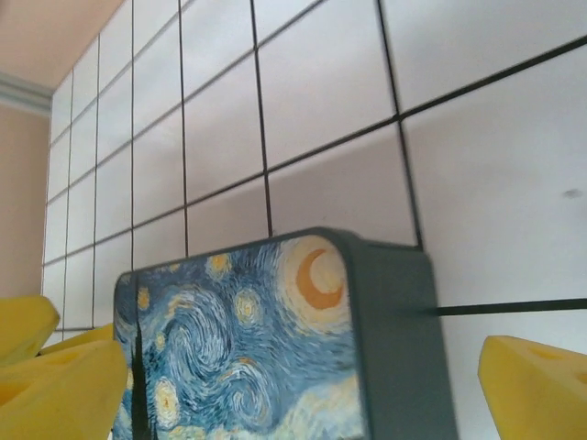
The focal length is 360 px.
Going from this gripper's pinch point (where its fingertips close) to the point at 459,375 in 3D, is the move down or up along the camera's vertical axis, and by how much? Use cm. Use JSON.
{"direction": "down", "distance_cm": 3.2}

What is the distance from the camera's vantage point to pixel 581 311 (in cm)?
13.4

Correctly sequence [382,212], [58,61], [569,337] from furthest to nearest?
[58,61], [382,212], [569,337]

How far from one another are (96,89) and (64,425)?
52.4cm

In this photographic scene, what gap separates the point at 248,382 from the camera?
13.8cm

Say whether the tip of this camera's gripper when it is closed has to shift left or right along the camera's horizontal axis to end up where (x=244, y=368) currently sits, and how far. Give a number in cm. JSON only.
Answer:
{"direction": "left", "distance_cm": 2.1}

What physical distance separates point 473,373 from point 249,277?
0.344 ft

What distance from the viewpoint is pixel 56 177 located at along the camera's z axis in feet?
1.860

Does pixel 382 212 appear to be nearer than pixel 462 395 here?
No

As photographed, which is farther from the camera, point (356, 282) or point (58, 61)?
point (58, 61)

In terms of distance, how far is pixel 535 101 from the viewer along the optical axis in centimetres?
15.0

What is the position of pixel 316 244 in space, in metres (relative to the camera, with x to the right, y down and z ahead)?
(0.008, 0.007, 0.122)

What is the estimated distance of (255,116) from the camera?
0.266 m

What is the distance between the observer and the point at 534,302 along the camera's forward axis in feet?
0.470

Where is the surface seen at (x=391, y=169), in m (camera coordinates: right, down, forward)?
(0.052, -0.029, 0.190)

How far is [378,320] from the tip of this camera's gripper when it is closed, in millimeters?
37

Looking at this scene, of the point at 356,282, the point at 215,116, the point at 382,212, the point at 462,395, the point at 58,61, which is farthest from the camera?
the point at 58,61

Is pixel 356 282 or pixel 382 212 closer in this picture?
pixel 356 282

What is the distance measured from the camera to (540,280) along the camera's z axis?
0.143 m

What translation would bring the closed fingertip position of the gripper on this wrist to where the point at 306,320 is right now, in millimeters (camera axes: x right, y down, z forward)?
(3, -2, 29)

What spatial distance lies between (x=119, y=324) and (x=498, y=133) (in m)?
0.224

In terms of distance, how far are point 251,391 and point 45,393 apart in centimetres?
8.3

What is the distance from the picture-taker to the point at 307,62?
0.237 meters

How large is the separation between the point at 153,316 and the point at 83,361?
116 millimetres

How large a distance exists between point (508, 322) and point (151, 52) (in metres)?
0.409

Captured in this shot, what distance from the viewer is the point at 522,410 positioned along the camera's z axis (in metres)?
0.076

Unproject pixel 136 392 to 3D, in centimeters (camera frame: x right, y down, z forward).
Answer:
(-8.5, 9.1, 19.4)
